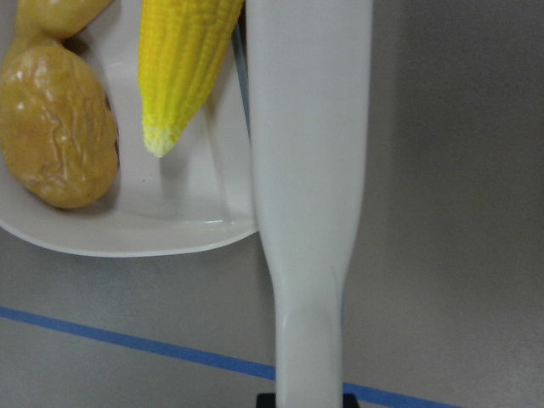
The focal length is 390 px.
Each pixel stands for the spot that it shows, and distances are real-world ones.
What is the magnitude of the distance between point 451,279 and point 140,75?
19.3 centimetres

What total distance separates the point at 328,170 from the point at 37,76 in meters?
0.178

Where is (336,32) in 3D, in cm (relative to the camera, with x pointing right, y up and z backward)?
(1.9, 5.2, -11.9)

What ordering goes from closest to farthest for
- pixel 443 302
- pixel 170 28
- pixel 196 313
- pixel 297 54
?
pixel 297 54, pixel 170 28, pixel 443 302, pixel 196 313

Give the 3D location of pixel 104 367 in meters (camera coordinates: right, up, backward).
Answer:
(-0.130, -0.127, -0.301)

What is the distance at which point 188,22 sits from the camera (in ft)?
0.603

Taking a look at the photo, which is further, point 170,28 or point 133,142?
point 133,142

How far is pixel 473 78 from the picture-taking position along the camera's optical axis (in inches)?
7.35

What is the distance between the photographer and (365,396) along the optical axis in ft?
0.770

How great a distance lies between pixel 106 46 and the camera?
0.244 meters

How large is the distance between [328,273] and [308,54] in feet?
0.226

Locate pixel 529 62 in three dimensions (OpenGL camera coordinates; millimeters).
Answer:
(117, 64, -178)

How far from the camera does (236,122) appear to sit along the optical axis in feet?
0.746

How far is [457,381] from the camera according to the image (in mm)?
216

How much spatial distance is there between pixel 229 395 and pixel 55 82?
0.727 ft

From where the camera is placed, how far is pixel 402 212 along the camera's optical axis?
0.209 metres

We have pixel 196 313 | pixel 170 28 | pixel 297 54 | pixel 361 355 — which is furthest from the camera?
pixel 196 313

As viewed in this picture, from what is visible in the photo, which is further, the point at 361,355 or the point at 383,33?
the point at 361,355

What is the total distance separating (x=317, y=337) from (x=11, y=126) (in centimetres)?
20.1

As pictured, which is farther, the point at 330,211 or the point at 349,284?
the point at 349,284

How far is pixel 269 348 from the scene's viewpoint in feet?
0.826

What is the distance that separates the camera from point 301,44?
119 mm

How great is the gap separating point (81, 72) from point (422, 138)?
0.191 meters
